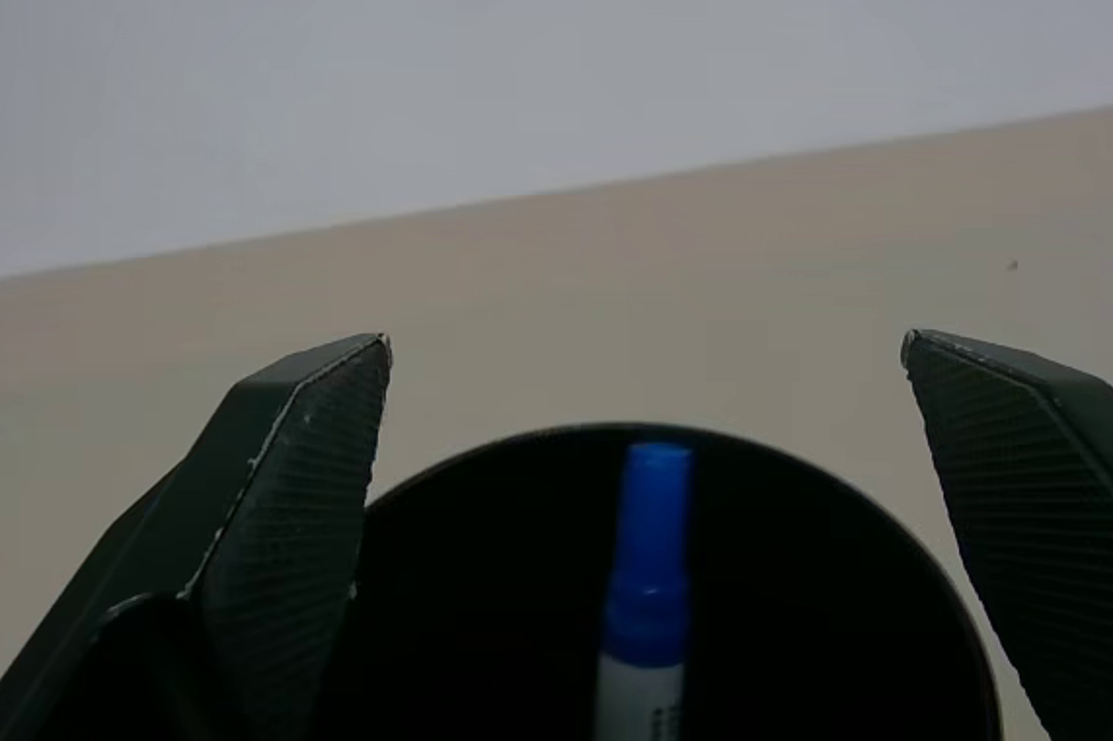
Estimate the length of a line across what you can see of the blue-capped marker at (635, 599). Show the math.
Real span ≈ 1.4 cm
Edges: (606, 597), (688, 605)
Apparent span = √((688 − 606)² + (605 − 597)²) = 82 px
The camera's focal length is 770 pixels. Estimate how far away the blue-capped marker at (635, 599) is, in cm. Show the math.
Depth = focal length × real span ÷ apparent span = 770 × 1.4 ÷ 82 = 13.1 cm
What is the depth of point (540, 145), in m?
0.631
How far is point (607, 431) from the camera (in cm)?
13.7
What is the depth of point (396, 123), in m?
0.600
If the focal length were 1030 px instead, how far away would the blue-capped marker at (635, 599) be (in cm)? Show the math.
Depth = focal length × real span ÷ apparent span = 1030 × 1.4 ÷ 82 = 17.6 cm
